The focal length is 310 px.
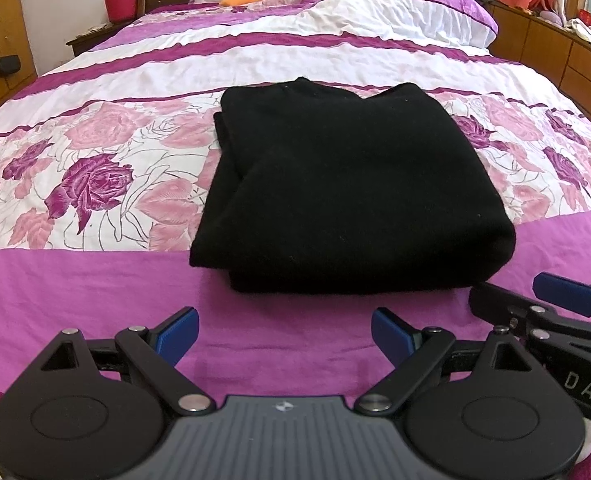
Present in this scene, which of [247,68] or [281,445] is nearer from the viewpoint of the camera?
[281,445]

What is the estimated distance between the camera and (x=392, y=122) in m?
0.214

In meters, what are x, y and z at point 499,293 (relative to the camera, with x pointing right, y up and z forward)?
(0.111, -0.029, 0.138)

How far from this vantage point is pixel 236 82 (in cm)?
39.8

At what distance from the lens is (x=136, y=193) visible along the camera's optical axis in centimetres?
23.1

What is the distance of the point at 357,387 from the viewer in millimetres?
152

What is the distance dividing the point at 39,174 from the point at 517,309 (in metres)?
0.420

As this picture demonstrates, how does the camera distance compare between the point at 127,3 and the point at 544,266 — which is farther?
the point at 127,3

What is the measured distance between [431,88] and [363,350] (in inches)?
17.17

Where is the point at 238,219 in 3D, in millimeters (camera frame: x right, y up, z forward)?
(-30, 11, 160)

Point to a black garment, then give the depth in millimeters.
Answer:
(348, 187), 177 millimeters

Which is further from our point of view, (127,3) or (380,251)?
(127,3)

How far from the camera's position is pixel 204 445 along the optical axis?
4.6 centimetres

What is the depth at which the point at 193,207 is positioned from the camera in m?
0.226

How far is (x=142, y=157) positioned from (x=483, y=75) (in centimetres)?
65.1

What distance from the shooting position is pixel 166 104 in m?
0.351

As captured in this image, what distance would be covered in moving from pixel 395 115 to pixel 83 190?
0.913ft

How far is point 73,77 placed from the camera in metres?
0.535
